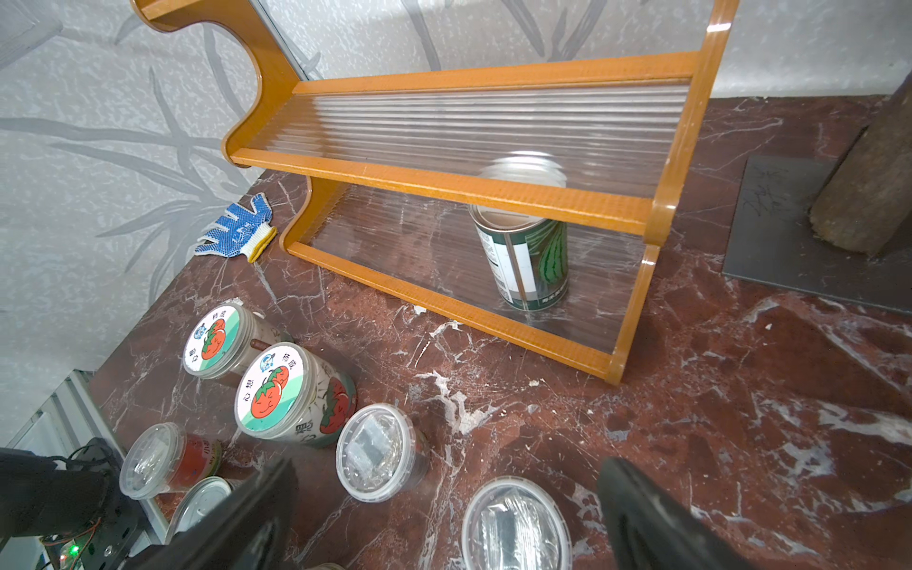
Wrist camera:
(1) Estimate the left/right move needed to align the gripper with the can at pixel (524, 242).
Solution: Right 5.7 centimeters.
(2) How far away along the pointing direction is the can at pixel (524, 242) from the gripper fingertips?
Solution: About 16.6 centimeters.
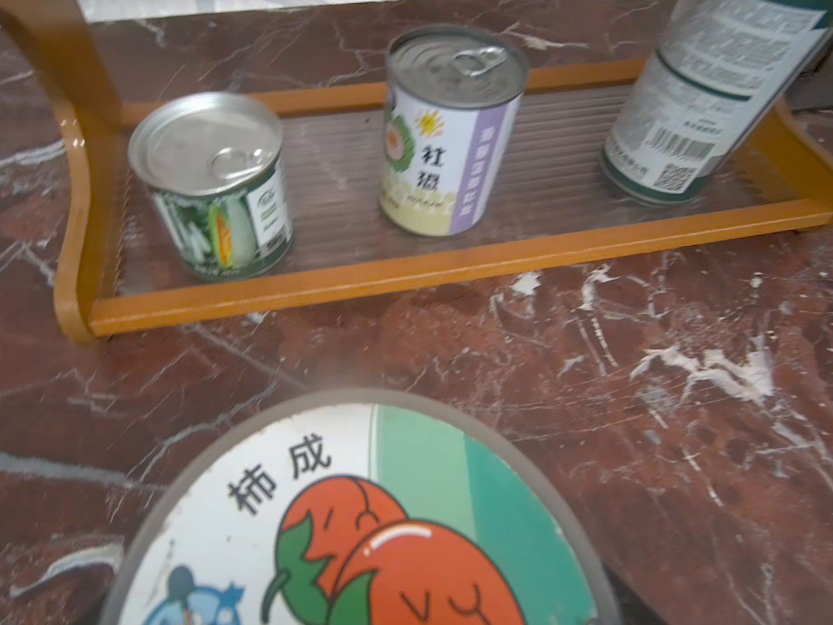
(3) Estimate the left/right move needed to align the gripper with the tall can at pixel (762, 6).
Solution: Right 19.0 centimeters.
(4) How far away along the pointing direction is the tall can at pixel (762, 6) from the gripper fingertips?
Solution: About 18.3 centimeters.
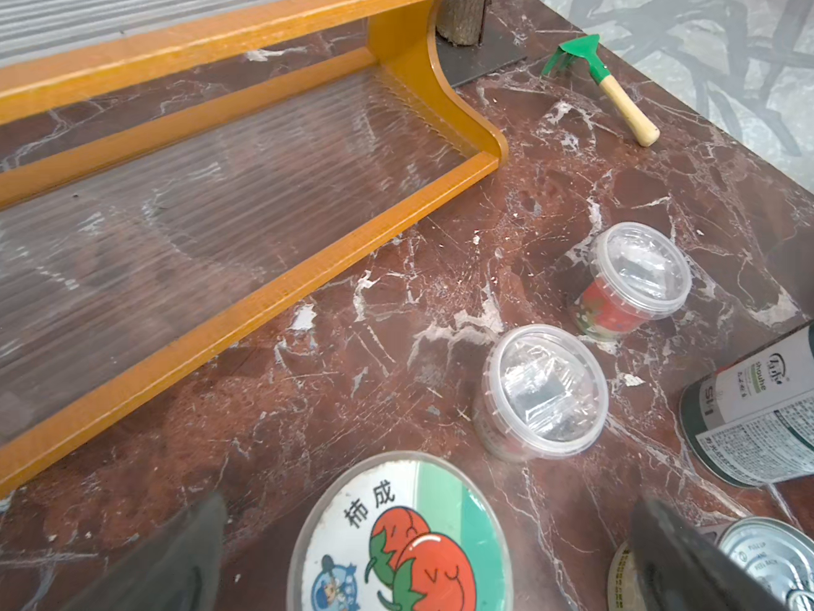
(5) Estimate the left/right move needed to align the gripper with the tall can at pixel (794, 414).
Solution: Right 20.6 centimeters.
(6) How far away along the pointing direction is the tall can at pixel (794, 414) from the gripper fingertips?
Solution: About 11.3 centimeters.
